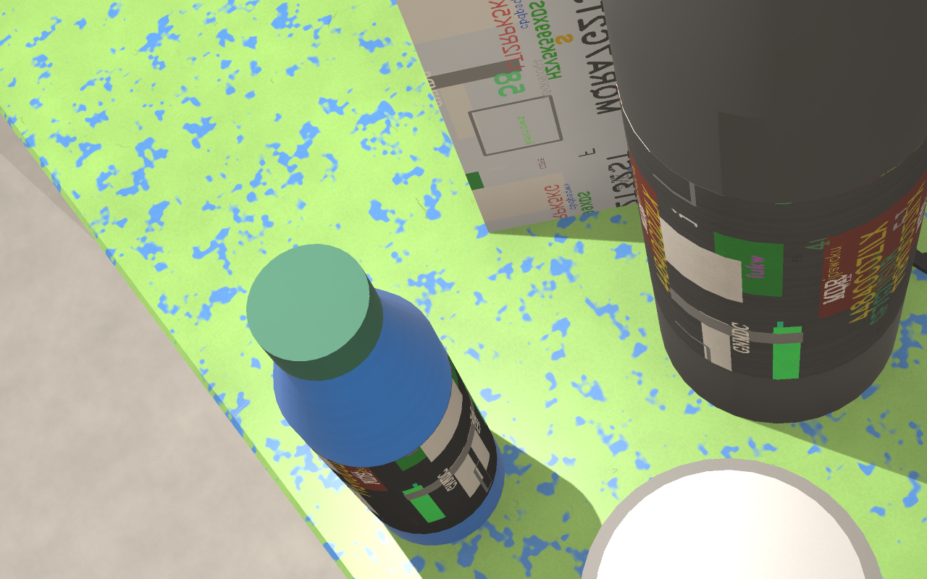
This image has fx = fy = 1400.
What's the camera's distance to the bottle at column 375, row 395, in centimetres? Reply in plain English.
=> In this image, the depth of the bottle at column 375, row 395 is roughly 34 centimeters.
What depth does the camera see pixel column 397, row 55 at, in centimetres? Reply in plain English.
=> The camera sees pixel column 397, row 55 at a depth of 53 centimeters.
Tell me how far into the scene pixel column 368, row 192 sits, measured from the camera. Give it in centimetres. Reply in plain English.
=> In camera coordinates, pixel column 368, row 192 has a depth of 50 centimeters.
the depth at pixel column 269, row 393, in centimetres? Reply in plain English.
=> Relative to the camera, pixel column 269, row 393 sits at a depth of 48 centimeters.
What's the camera's distance to pixel column 475, row 378, in centimetres? Reply in plain English.
=> From the lens, pixel column 475, row 378 is about 47 centimeters away.
